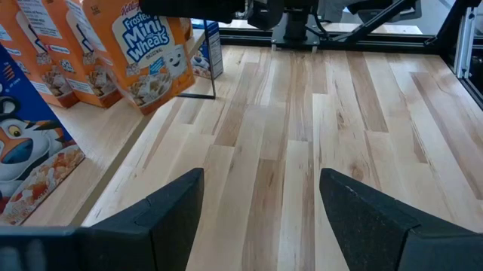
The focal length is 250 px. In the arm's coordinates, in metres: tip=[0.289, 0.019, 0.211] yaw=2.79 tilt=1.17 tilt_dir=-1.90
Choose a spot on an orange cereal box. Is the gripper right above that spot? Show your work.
Orange cereal box: pixel (143, 38)
Spot straight below the gripper: below the picture
Error right in the picture ≈ -0.098 m
Error up in the picture ≈ 0.148 m
Picture right, in the arm's axes = (cos(yaw), sin(yaw)) = (cos(2.79), sin(2.79)) = (-0.939, 0.344)
Picture up, in the arm's axes = (-sin(yaw), cos(yaw)) = (-0.344, -0.939)
Move = error right * picture right + error up * picture up = -0.098 * (-0.939, 0.344) + 0.148 * (-0.344, -0.939) = (0.041, -0.173) m
New position = tip + move = (0.289, 0.019) + (0.041, -0.173) = (0.330, -0.154) m
Length of the move = sqrt(0.041^2 + (-0.173)^2) = 0.178 m
Lined up (within 0.02 m)? 0.178 >= 0.02, so no
